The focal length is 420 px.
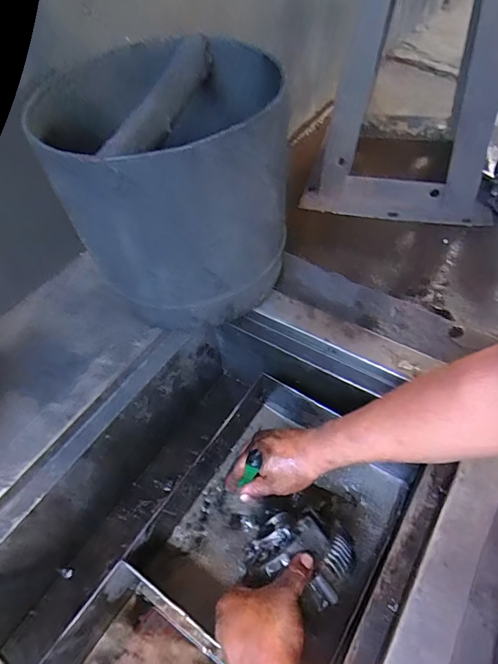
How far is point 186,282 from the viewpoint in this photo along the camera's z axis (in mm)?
540

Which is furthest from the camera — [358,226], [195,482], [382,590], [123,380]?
[358,226]

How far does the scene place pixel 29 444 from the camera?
0.539m

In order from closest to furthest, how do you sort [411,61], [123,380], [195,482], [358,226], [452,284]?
[123,380] < [195,482] < [452,284] < [358,226] < [411,61]

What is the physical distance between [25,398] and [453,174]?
0.955 metres

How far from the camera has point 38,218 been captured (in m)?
0.715

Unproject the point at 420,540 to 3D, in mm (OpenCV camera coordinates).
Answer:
(190, 231, 467)

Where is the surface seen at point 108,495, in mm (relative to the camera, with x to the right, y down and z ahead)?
(-216, 251, 648)

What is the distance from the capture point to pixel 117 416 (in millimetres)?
594

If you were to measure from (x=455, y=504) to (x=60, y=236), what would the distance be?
0.713m

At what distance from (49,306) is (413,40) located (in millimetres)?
1560

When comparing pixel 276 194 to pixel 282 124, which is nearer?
pixel 282 124

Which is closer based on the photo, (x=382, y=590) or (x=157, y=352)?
(x=382, y=590)

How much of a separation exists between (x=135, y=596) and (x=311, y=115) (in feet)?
4.213

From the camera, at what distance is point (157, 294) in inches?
22.00

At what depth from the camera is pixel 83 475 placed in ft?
1.876

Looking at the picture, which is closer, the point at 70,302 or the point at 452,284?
the point at 70,302

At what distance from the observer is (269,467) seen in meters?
0.532

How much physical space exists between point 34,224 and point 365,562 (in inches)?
29.19

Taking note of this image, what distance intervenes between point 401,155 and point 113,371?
1006 millimetres

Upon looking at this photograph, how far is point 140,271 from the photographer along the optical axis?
531mm

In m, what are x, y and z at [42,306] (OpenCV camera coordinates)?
(-0.331, -0.040, 0.676)

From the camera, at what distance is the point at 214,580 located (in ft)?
1.940
